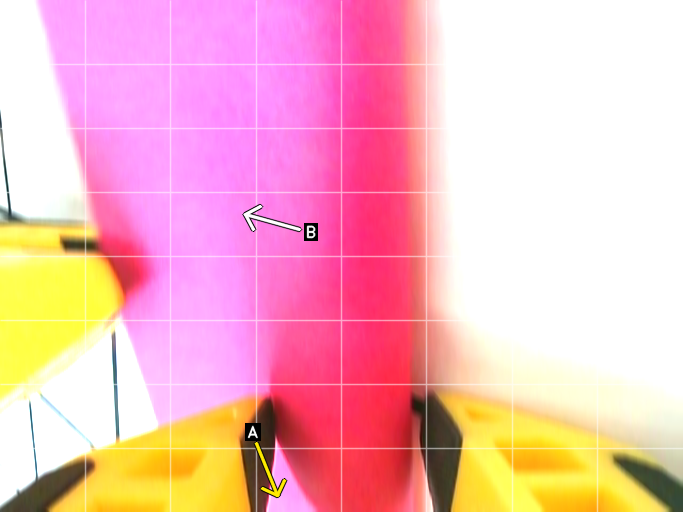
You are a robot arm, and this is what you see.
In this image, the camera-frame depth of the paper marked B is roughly 9 cm.
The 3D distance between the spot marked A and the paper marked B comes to 7 cm.
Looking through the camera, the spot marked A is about 11 cm away.
